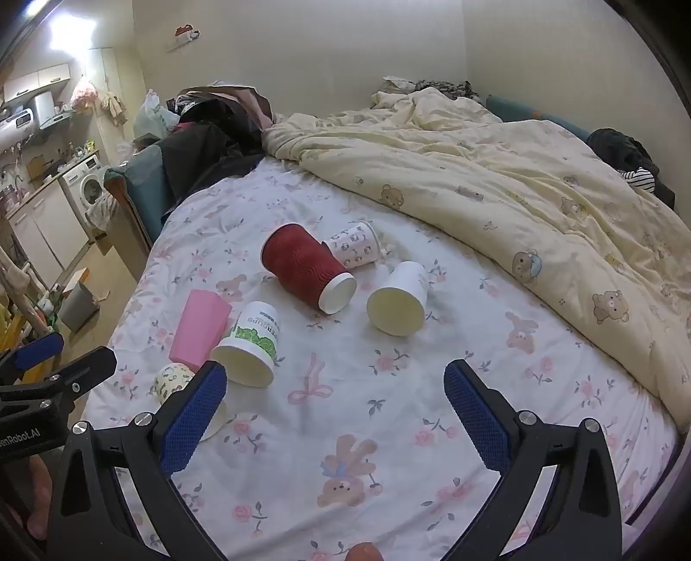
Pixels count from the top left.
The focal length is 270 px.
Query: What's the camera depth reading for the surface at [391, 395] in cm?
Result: around 26.4 centimeters
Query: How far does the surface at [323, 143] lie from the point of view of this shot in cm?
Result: around 66.7 centimeters
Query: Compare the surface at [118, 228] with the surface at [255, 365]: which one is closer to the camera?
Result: the surface at [255, 365]
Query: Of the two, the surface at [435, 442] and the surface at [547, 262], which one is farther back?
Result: the surface at [547, 262]
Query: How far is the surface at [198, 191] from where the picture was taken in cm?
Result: around 66.0 centimeters
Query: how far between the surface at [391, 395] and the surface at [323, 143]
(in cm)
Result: around 66.2 centimeters
